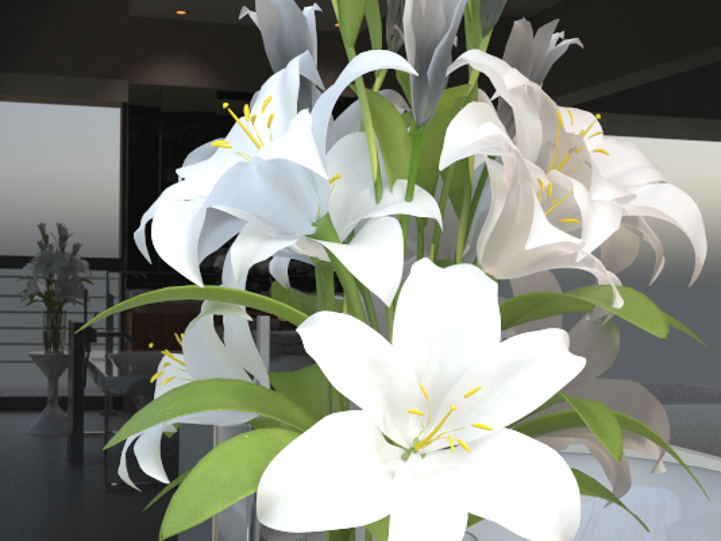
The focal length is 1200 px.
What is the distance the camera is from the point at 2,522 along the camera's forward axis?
13.0 feet

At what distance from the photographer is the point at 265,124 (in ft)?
2.75

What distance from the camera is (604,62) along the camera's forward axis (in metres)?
4.62

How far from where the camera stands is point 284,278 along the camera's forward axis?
1035mm

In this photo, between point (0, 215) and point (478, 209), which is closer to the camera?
point (478, 209)

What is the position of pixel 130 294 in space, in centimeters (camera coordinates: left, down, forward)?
(79, 8, 410)

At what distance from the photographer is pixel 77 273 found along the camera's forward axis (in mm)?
4052

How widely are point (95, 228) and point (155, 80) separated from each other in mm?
551

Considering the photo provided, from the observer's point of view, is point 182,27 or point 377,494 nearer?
point 377,494

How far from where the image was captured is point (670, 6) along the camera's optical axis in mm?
4698

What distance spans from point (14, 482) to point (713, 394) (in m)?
2.69

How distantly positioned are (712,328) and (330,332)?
4.26 meters

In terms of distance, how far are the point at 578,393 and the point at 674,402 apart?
392 cm

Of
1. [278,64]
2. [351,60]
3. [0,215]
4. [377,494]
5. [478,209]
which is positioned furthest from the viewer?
[0,215]

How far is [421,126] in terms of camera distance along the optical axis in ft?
2.64

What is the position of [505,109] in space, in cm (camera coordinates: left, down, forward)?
(-12, -13, 96)

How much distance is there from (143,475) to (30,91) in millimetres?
1360

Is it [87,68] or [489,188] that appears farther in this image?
[87,68]

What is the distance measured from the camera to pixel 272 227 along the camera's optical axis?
32.3 inches

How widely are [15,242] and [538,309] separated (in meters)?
3.32

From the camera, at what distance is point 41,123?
402cm

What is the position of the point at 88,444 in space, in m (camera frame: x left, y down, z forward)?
(0.93, 0.60, 4.06)

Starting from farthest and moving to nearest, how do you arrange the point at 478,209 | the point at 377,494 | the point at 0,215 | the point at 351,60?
the point at 0,215 > the point at 478,209 > the point at 351,60 > the point at 377,494
